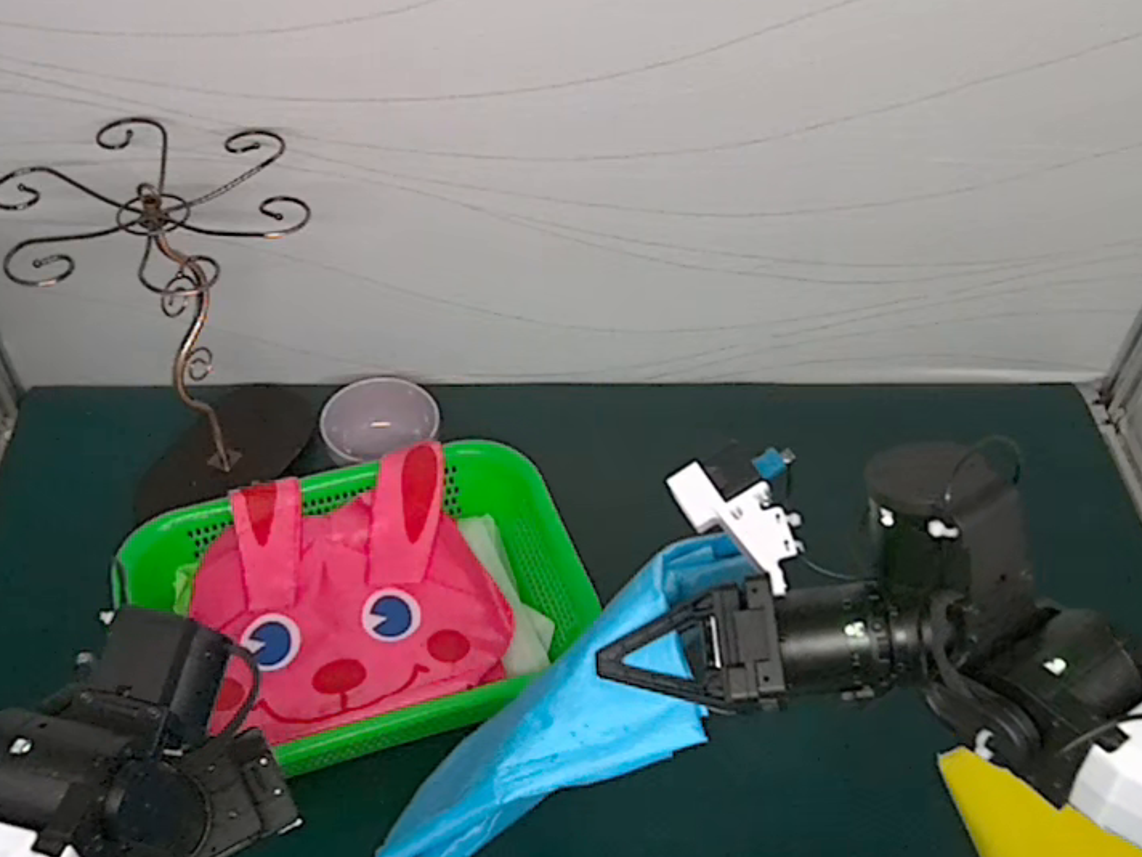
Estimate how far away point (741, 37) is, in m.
0.979
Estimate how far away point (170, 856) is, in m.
0.642
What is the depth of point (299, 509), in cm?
102.1
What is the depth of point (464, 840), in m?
0.669
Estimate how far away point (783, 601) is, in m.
0.622
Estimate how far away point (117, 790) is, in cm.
52.5
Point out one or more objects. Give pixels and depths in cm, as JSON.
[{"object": "brown metal jewelry stand", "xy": [161, 222], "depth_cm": 92.3}]
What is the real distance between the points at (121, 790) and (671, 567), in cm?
32.5
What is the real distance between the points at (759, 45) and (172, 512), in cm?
63.2
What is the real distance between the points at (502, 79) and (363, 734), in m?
0.552
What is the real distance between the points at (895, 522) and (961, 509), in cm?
3.5
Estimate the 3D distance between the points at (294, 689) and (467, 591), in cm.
16.7
